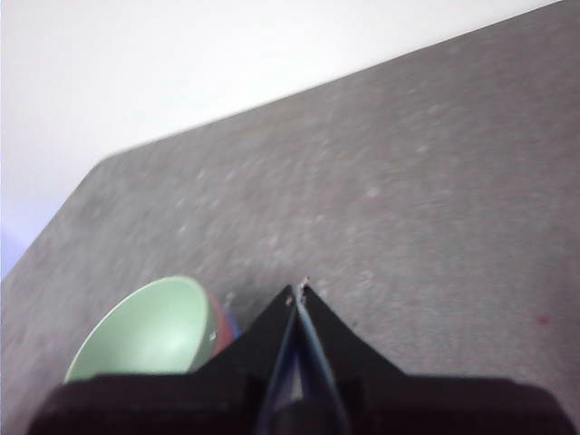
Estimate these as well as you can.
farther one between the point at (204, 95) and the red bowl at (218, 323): the point at (204, 95)
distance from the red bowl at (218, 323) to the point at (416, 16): 0.596 metres
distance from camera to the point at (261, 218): 0.576 metres
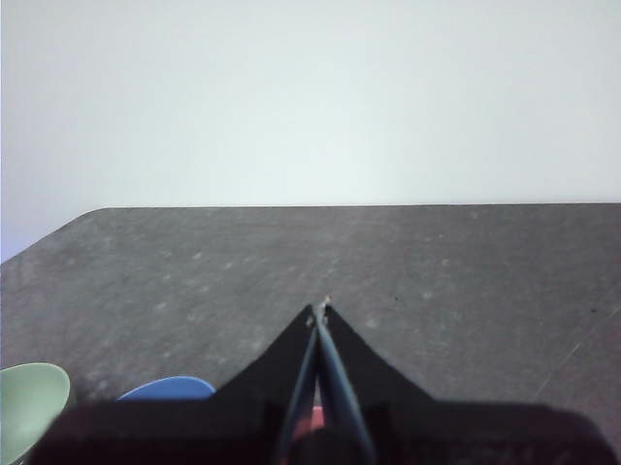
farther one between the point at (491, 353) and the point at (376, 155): the point at (376, 155)
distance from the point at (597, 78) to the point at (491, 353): 0.456 metres
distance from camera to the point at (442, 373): 0.459 metres
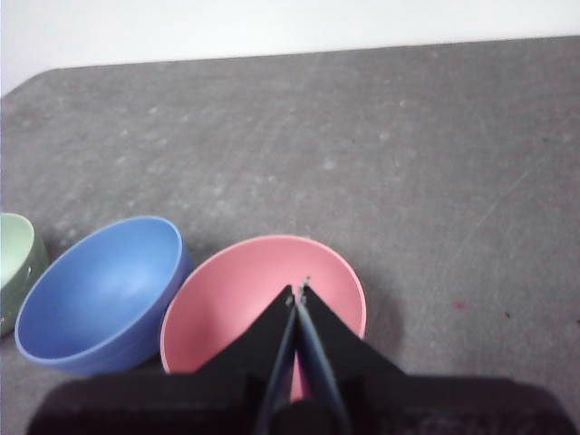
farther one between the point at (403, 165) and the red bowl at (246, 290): the point at (403, 165)
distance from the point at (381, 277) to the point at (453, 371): 0.101 metres
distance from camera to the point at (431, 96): 0.587 metres
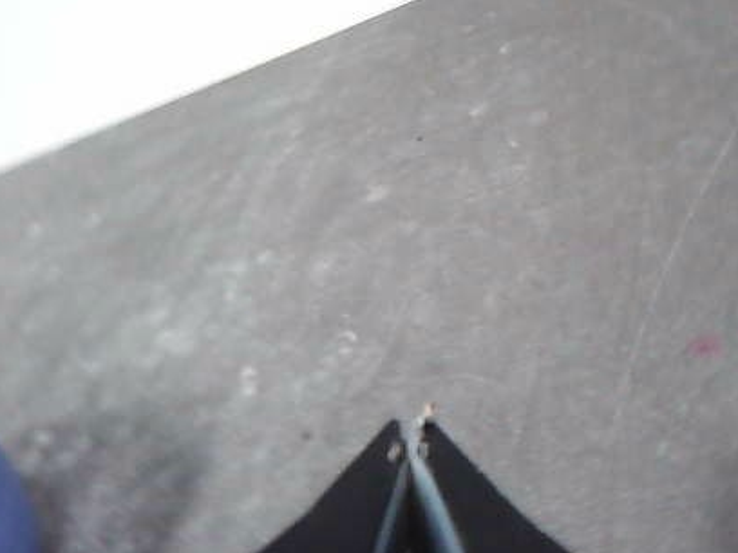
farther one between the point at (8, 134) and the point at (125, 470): the point at (8, 134)
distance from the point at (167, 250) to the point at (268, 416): 0.224 metres
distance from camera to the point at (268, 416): 0.357 metres
